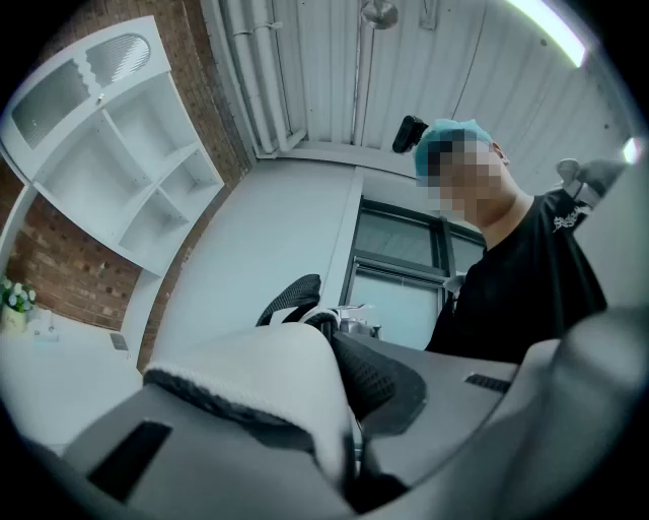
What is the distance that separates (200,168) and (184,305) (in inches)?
34.55

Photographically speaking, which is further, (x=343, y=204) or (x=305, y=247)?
(x=343, y=204)

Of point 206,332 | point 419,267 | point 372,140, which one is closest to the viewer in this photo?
point 206,332

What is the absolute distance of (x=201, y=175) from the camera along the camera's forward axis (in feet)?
2.39

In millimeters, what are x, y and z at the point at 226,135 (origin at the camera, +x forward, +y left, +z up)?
(949, 820, 1039)

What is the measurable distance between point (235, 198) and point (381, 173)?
1353 mm

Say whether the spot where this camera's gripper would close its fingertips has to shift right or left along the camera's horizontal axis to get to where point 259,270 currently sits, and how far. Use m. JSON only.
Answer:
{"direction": "left", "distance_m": 0.406}

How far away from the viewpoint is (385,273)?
1.15 m

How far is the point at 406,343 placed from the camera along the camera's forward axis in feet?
3.15

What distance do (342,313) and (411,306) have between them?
1112 millimetres

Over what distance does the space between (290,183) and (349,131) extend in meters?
0.80

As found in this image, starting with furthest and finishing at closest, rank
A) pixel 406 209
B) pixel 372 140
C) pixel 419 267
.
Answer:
pixel 406 209
pixel 372 140
pixel 419 267

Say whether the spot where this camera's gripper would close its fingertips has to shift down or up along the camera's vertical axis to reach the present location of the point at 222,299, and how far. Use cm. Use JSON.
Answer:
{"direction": "down", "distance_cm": 19.0}

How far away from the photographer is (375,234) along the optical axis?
149.9 cm

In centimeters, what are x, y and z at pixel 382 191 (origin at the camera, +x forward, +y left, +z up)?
(138.2, -57.6, 66.5)

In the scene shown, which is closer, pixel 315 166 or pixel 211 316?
pixel 211 316

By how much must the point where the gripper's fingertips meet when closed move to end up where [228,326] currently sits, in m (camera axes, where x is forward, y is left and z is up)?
(0.638, 0.551, -0.331)

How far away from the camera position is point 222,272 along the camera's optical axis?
89.0cm

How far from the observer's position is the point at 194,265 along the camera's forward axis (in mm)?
915

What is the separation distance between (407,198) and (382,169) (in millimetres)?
386

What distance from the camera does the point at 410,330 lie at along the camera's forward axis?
1003mm

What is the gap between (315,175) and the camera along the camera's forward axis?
1296 mm

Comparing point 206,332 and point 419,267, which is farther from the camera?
point 419,267

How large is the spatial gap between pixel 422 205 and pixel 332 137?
1.17m

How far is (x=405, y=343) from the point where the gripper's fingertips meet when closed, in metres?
1.18

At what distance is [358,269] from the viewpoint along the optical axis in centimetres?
117.3

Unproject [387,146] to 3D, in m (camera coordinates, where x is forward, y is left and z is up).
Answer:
(1.272, -0.639, 1.127)
